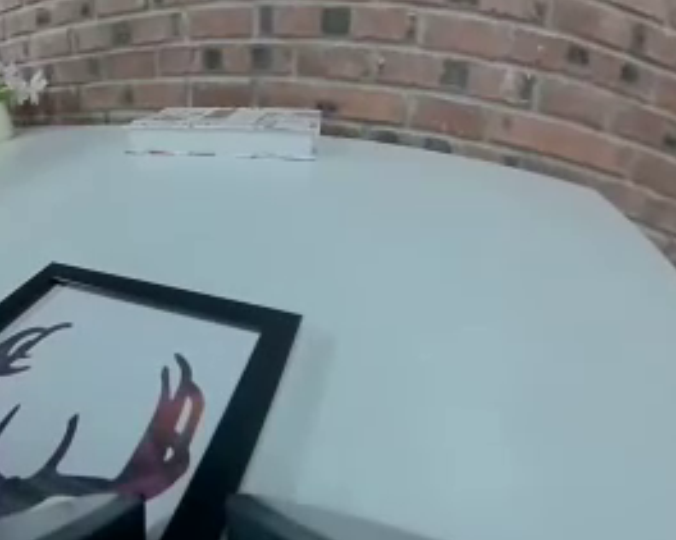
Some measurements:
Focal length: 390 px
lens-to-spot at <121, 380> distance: 5.1 inches
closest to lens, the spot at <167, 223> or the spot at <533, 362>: the spot at <533, 362>
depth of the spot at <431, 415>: 6.8 inches
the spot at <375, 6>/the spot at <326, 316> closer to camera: the spot at <326, 316>
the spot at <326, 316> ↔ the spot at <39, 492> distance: 6.5 inches
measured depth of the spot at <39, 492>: 3.5 inches
